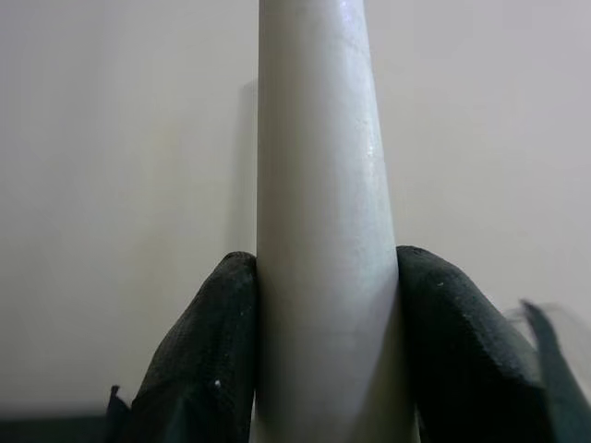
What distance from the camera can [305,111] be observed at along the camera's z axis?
8.4 cm

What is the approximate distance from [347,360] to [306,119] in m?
0.05

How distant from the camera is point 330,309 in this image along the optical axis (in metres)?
0.07

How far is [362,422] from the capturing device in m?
0.07

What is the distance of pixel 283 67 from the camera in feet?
0.29

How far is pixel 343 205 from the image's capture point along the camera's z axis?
0.08 meters

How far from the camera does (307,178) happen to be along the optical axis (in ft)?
0.27

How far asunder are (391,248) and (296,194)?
24 millimetres

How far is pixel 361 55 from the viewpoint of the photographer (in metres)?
0.09

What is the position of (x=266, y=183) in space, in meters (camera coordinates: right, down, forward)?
(-0.008, -0.009, 0.087)

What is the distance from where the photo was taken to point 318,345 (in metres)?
0.07

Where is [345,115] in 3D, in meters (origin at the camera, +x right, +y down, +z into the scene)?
(0.010, -0.024, 0.084)

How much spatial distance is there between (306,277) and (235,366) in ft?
0.07

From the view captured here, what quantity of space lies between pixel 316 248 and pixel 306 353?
2.1 cm

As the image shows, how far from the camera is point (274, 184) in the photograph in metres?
0.09

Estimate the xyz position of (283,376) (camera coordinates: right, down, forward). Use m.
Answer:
(-0.003, 0.031, 0.076)

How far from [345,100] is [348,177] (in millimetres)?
18

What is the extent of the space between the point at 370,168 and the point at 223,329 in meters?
0.05
